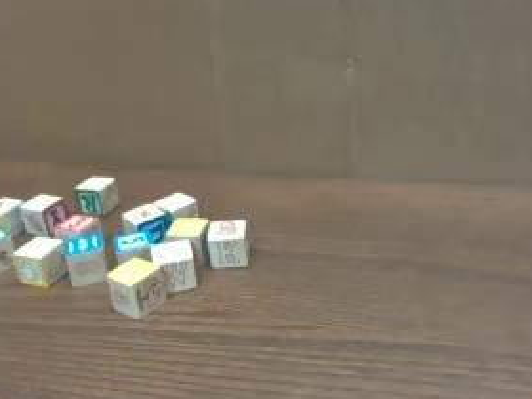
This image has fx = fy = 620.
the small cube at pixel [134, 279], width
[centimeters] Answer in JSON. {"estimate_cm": 4.0}
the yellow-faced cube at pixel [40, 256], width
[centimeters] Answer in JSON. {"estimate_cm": 4.1}
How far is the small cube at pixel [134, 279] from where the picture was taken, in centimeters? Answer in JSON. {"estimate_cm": 45.2}
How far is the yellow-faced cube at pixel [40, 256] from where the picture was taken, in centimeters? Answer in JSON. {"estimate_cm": 50.2}
